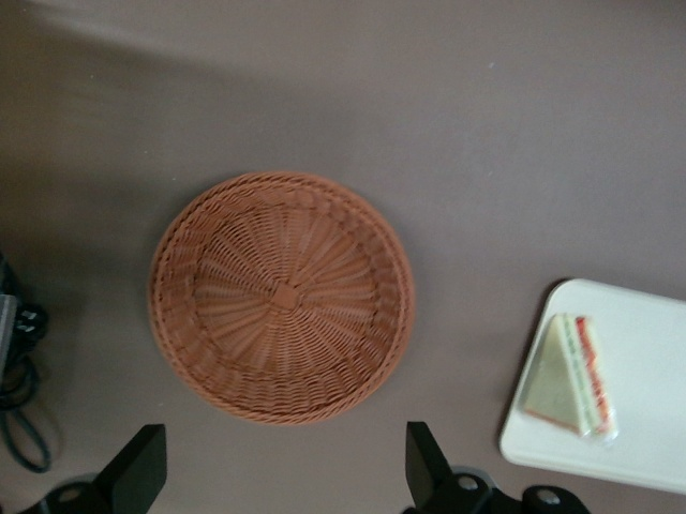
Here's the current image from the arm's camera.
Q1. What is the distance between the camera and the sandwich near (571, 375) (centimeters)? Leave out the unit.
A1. 48.6

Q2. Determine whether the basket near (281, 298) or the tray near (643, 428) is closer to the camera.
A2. basket

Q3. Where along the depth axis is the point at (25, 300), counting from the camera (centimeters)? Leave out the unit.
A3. 49.3

